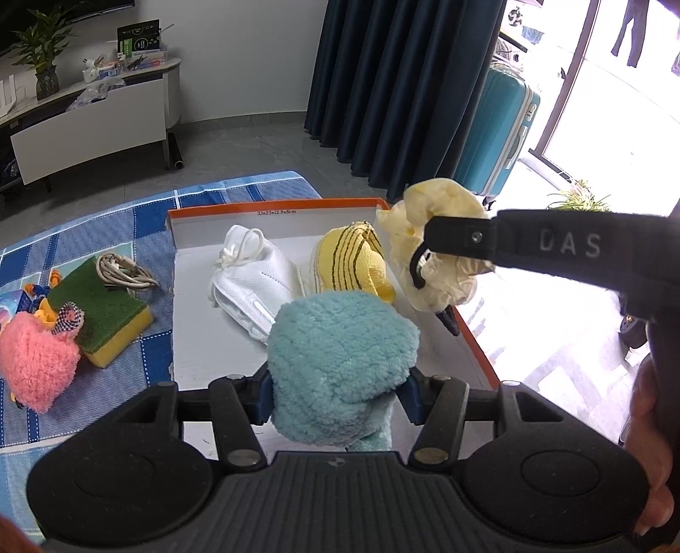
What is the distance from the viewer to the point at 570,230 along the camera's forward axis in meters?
0.07

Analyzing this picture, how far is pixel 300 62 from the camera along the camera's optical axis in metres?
1.34

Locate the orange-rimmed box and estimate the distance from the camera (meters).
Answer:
(448, 356), 0.252 meters

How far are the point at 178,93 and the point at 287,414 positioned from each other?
1422 millimetres

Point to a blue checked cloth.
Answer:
(238, 193)

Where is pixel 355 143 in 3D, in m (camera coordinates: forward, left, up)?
(1.294, -0.067, 0.645)

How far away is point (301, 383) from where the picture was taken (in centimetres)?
10.6

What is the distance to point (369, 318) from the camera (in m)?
0.12

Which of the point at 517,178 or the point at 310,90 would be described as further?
the point at 517,178

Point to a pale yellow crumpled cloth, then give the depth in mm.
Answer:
(453, 283), 155 mm

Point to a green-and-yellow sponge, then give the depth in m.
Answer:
[108, 310], 0.212 m

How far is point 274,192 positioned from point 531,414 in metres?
0.40

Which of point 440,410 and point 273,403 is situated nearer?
point 440,410

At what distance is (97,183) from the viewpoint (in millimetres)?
1005

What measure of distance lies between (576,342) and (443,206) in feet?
3.79

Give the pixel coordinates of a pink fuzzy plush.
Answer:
[36,361]

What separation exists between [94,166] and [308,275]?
1491 mm

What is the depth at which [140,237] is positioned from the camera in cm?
31.1

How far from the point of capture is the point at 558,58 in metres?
1.58

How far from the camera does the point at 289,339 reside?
0.12 meters

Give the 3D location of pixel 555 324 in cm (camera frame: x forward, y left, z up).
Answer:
(96.5, -78.7, -12.2)

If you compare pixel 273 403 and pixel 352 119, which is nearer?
pixel 273 403

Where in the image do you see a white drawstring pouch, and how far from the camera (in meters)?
[250,276], 0.244 meters
